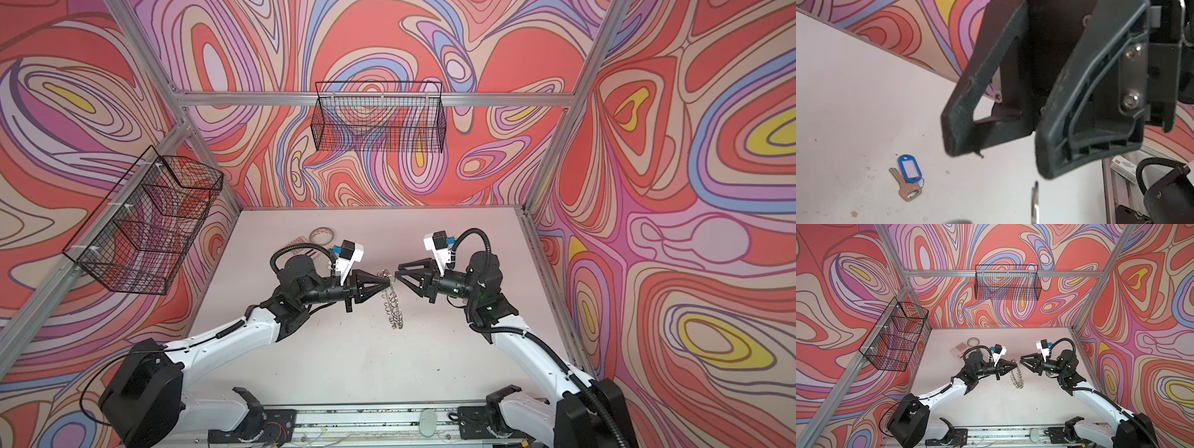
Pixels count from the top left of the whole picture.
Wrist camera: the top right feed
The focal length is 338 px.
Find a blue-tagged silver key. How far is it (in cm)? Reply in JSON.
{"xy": [907, 180], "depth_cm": 43.6}
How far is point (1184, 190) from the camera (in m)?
0.404
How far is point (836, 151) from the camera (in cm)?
42.8
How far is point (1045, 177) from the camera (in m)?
0.106
